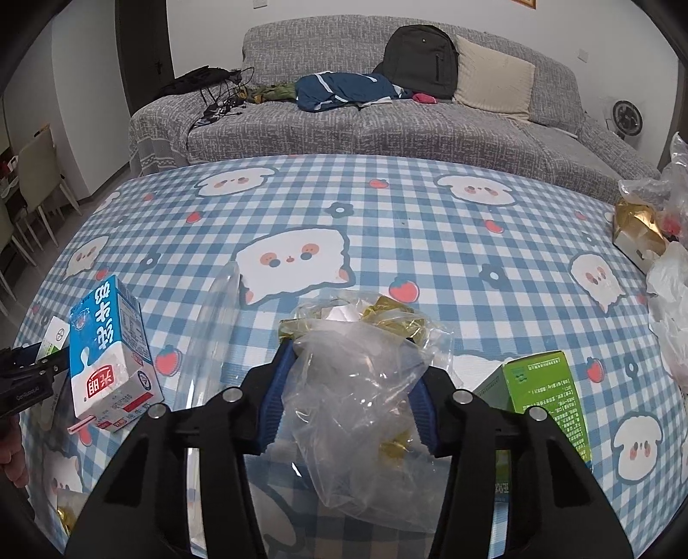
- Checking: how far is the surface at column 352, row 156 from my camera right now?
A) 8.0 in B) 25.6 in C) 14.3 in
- C) 14.3 in
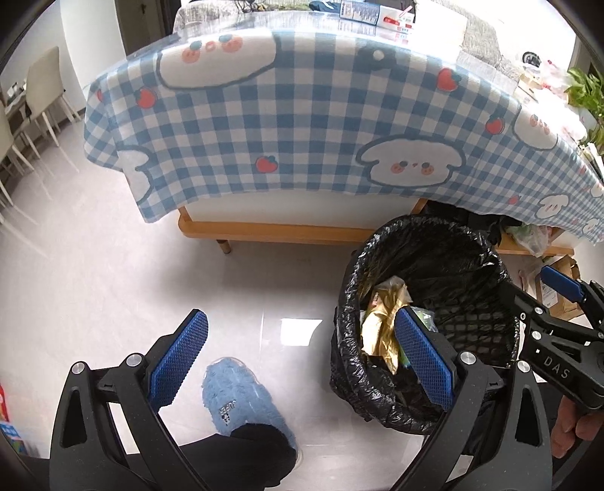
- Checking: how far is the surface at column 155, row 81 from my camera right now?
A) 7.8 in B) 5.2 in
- B) 5.2 in
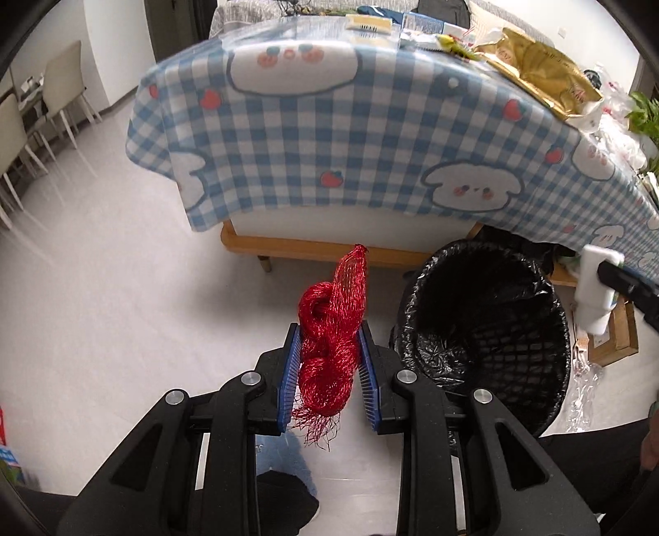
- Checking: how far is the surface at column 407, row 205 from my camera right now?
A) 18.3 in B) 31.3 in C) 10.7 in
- C) 10.7 in
